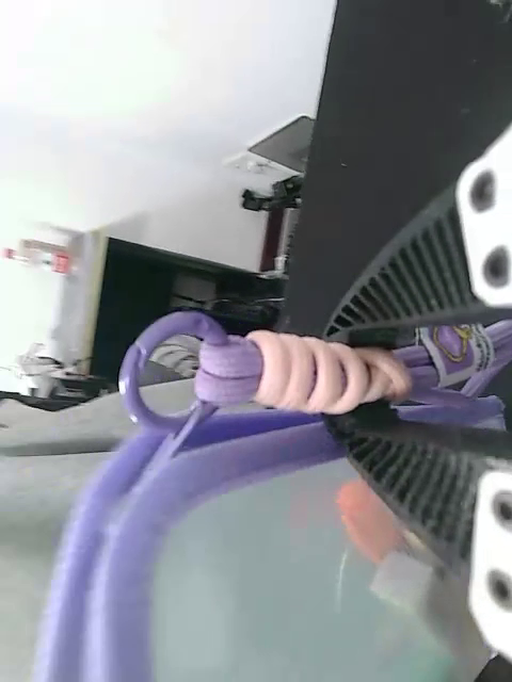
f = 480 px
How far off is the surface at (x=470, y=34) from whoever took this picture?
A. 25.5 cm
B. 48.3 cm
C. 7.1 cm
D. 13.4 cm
A
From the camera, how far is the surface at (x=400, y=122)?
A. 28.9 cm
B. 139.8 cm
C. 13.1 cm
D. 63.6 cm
A
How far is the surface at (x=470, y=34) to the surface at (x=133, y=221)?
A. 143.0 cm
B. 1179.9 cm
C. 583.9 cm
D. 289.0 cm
A
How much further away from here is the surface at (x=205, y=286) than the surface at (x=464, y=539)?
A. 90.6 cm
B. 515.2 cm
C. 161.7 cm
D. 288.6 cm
C
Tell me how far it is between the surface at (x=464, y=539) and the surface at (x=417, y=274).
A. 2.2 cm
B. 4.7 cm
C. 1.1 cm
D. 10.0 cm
B
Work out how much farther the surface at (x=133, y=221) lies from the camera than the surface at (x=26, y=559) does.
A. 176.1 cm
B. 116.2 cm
B
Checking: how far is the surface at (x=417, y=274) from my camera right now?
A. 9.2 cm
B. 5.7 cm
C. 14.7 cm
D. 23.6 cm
A
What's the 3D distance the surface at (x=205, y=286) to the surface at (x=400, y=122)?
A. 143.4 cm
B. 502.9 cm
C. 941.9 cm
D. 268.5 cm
A
